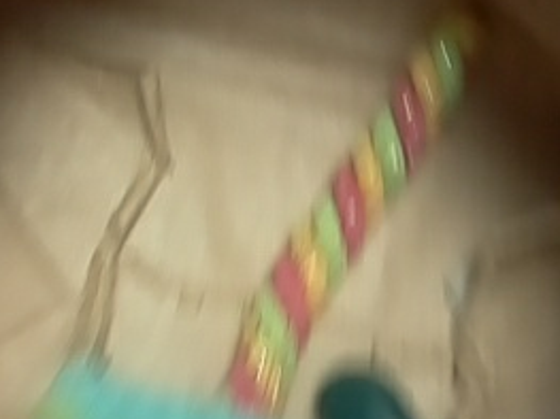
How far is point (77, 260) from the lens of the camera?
0.642 feet

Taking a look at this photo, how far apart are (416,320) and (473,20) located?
0.091 m

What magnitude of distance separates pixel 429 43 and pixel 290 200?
6.3 centimetres

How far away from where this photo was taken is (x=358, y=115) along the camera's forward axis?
215mm

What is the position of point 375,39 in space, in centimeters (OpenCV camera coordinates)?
(2.8, -5.1, 21.7)

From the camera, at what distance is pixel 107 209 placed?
0.201 m

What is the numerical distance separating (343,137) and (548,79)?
0.063 metres

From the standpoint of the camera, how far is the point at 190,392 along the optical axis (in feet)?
0.615

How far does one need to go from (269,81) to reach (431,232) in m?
0.066

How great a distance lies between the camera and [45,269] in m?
0.194

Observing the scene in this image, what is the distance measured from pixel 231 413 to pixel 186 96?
0.093 meters

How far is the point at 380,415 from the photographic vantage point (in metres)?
0.181

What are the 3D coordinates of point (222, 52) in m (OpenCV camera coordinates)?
(-0.017, -0.047, 0.214)

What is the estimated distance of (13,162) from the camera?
200mm

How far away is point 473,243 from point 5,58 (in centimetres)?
14.9

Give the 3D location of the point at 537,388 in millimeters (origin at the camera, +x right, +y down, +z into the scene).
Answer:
(75, 51, 203)

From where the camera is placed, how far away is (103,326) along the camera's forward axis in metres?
0.191

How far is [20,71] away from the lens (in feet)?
0.678
